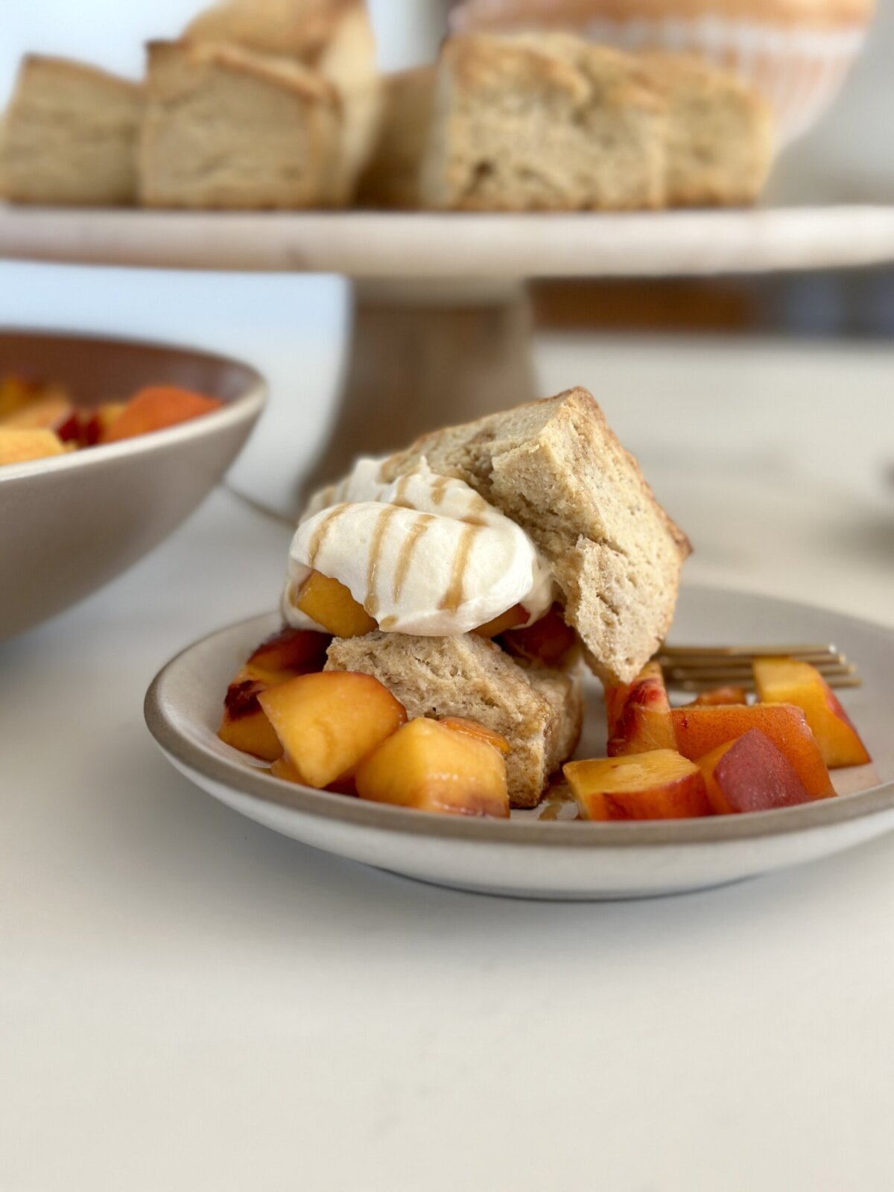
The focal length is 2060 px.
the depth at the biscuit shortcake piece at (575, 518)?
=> 42.3 cm
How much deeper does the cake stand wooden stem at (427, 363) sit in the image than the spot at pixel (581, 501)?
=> 28.9 cm
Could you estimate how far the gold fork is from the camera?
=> 48.1 cm
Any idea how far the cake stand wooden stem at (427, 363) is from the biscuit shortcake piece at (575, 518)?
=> 29.4 cm
